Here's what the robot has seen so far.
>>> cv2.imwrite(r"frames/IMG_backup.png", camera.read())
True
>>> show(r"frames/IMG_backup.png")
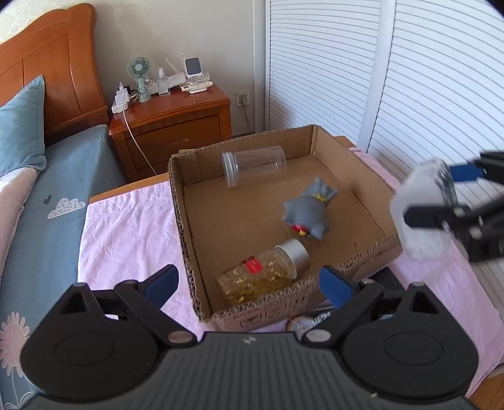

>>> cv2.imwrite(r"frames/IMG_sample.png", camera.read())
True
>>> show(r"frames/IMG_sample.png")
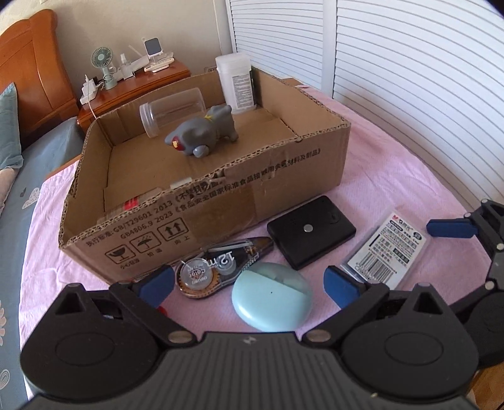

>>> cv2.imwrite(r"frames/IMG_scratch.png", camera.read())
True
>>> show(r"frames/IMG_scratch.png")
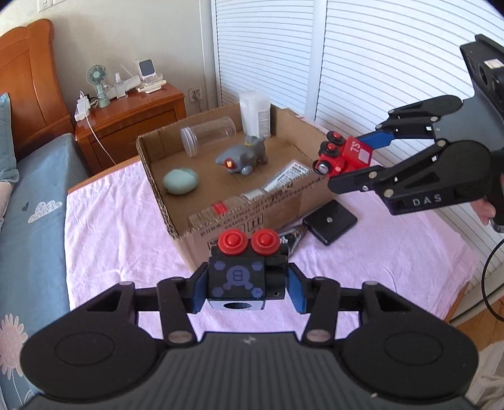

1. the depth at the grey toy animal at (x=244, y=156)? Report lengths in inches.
approx. 12.4 inches
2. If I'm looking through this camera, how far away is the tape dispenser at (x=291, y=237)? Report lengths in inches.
approx. 11.4 inches
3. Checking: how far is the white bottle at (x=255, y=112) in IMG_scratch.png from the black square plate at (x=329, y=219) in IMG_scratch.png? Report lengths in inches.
approx. 8.8 inches
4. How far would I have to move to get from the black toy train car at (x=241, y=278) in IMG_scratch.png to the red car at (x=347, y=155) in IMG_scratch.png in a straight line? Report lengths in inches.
approx. 5.5 inches
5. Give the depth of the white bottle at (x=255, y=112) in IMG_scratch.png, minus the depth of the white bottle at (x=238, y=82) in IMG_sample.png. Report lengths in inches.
4.0 inches
